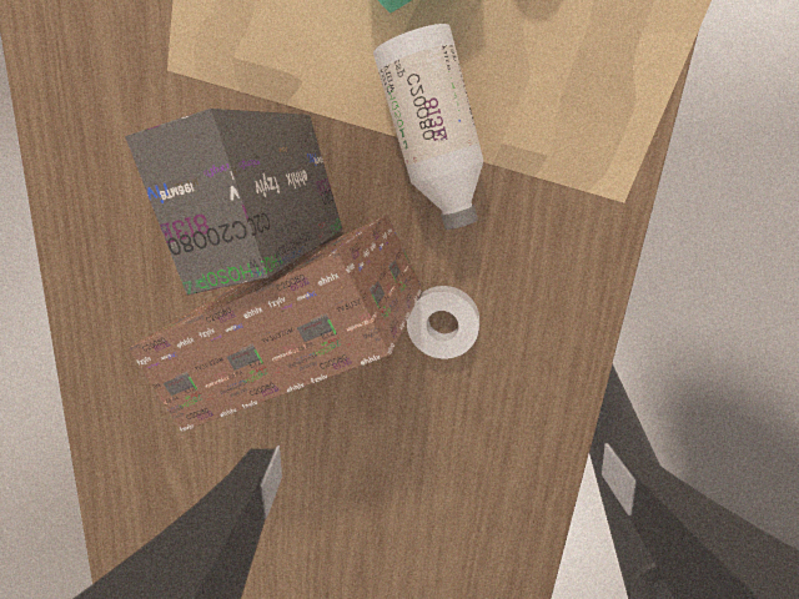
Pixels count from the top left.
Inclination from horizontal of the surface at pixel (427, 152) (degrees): 13
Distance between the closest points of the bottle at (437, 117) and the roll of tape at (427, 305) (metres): 0.064
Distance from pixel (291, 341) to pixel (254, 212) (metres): 0.095
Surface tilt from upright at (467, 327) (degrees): 90
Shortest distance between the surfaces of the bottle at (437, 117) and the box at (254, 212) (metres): 0.080
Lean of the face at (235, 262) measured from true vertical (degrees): 90
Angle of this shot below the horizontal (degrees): 68
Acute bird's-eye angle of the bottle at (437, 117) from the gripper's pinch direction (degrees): 73
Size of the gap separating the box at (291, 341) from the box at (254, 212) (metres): 0.005
